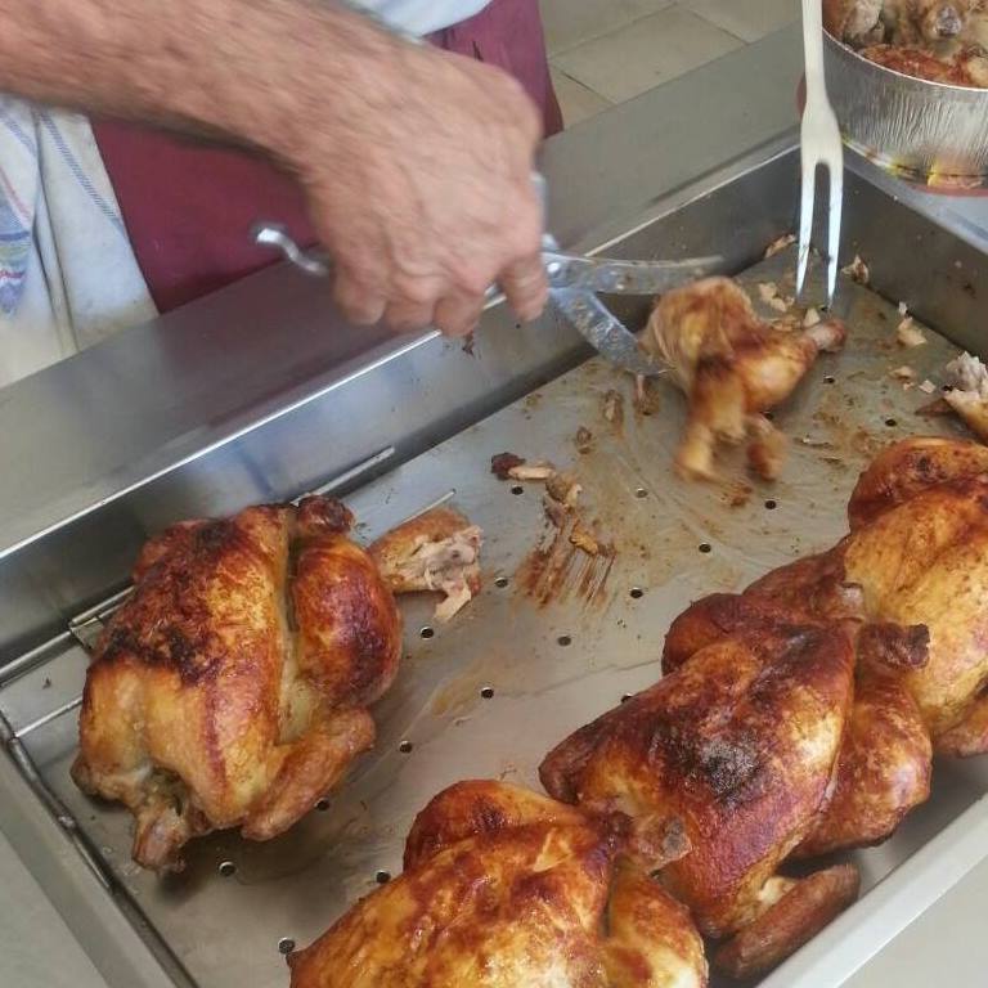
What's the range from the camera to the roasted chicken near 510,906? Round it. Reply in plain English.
Seen from the camera, the roasted chicken near 510,906 lies at a depth of 75 centimetres.
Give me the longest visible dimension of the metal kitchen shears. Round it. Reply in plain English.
Measured end to end, the metal kitchen shears is approximately 24 centimetres.
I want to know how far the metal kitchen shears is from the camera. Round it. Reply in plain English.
The camera is separated from the metal kitchen shears by 99 centimetres.
